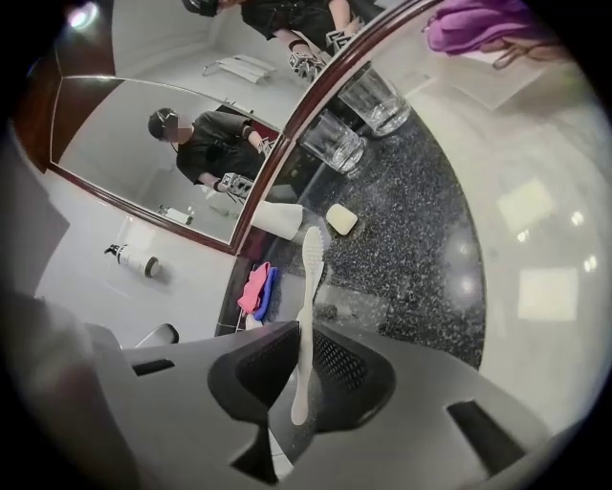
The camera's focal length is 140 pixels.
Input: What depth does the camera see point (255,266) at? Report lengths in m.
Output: 0.488 m.
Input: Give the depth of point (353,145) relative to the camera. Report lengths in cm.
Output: 20.7 cm.
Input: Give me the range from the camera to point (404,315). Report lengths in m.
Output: 0.094 m.
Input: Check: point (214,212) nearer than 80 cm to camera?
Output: No.
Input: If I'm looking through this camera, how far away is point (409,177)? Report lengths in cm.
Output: 12.8 cm.
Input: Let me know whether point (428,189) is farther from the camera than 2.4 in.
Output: Yes.
